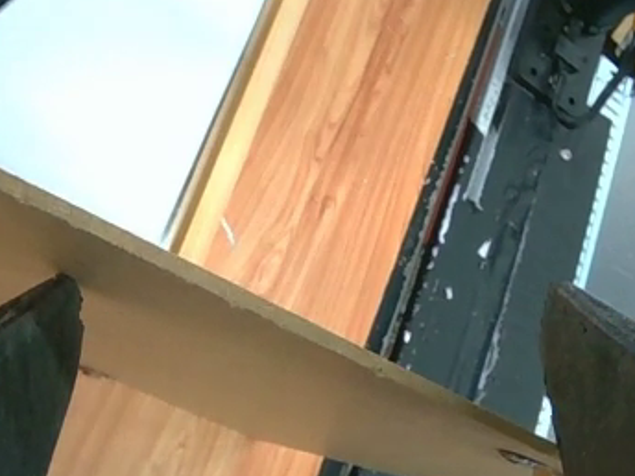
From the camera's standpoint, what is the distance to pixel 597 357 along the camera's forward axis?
0.119 metres

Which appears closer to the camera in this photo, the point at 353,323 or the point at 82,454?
the point at 82,454

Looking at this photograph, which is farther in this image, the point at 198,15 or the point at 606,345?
the point at 198,15

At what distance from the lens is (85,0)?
0.411 metres

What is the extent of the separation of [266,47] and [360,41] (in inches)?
3.24

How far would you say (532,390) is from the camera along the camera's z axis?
534 mm

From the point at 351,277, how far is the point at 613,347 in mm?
367

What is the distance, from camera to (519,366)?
53.1cm

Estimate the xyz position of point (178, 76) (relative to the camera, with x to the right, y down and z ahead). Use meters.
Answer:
(-0.076, -0.088, 0.432)

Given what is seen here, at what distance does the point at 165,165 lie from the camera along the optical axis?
421 mm

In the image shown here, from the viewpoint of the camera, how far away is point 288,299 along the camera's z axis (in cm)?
45.6

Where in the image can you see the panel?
(257,351)

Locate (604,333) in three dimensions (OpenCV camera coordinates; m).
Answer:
(0.042, 0.014, 0.117)

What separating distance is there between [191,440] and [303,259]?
0.119 meters

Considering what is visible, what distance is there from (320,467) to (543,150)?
0.278 meters

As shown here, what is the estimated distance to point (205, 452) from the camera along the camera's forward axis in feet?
1.376

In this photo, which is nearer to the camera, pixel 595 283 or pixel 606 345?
pixel 606 345

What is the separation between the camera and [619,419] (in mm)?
112
